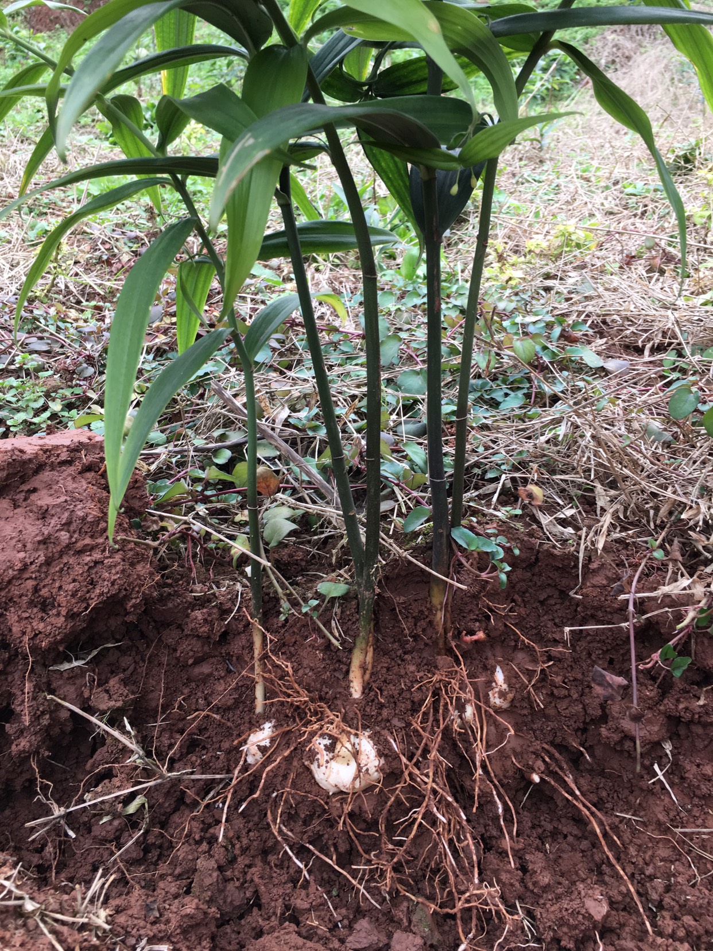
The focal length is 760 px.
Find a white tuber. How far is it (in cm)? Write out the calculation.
Location: (345, 762)
Opposite edges: (314, 759), (380, 766)
Span in the image = sqrt((380 - 314)**2 + (766 - 759)**2) = 66 px
Real span ~ 3.8 cm
Depth = focal length * real span / span in the image = 760 * 3.8 / 66 = 43.8 cm
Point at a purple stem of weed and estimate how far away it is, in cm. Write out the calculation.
Location: (634, 665)
Opposite edges: (638, 771), (643, 558)
Span in the image = sqrt((643 - 638)**2 + (771 - 558)**2) = 213 px
Real span ~ 12.1 cm
Depth = focal length * real span / span in the image = 760 * 12.1 / 213 = 43.2 cm
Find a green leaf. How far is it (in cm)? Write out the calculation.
Location: (130, 353)
Opposite edges: (110, 536), (167, 227)
Span in the image = sqrt((167 - 110)**2 + (536 - 227)**2) = 314 px
Real span ~ 13.3 cm
Depth = focal length * real span / span in the image = 760 * 13.3 / 314 = 32.2 cm
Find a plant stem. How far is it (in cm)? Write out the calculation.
Location: (436, 403)
Opposite edges: (429, 171), (440, 650)
Span in the image = sqrt((440 - 429)**2 + (650 - 171)**2) = 479 px
Real span ~ 25.8 cm
Depth = focal length * real span / span in the image = 760 * 25.8 / 479 = 40.9 cm
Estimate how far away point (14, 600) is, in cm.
41.9
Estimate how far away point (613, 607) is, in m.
0.453
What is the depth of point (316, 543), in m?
0.506
